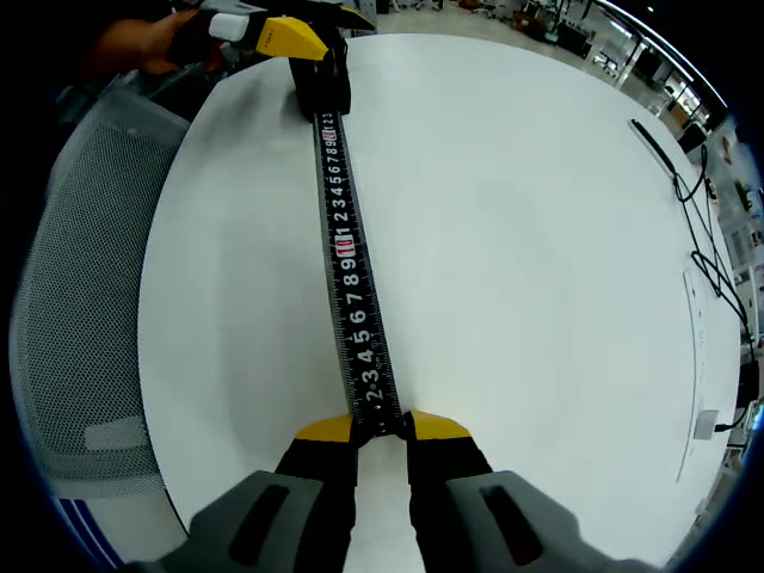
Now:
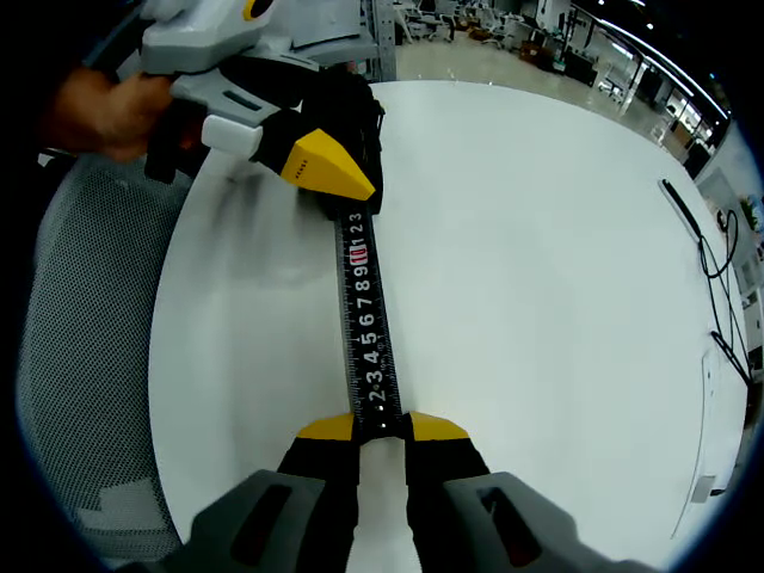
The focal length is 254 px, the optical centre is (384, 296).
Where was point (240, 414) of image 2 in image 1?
[220, 273]
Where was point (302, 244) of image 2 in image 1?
[285, 140]
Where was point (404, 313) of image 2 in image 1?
[365, 172]
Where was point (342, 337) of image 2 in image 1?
[313, 192]
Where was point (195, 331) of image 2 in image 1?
[189, 220]
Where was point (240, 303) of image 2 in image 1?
[231, 188]
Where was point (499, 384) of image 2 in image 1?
[453, 224]
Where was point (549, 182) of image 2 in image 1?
[501, 97]
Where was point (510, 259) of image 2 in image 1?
[458, 140]
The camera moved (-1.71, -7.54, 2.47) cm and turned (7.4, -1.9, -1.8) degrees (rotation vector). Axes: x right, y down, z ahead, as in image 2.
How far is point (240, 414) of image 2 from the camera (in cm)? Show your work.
Match in image 1: (220, 273)
Lens distortion: too large to triangulate
Estimated depth: about 13.0 cm
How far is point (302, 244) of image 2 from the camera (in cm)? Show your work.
Match in image 1: (285, 140)
Lens distortion: too large to triangulate
Estimated depth: about 16.9 cm
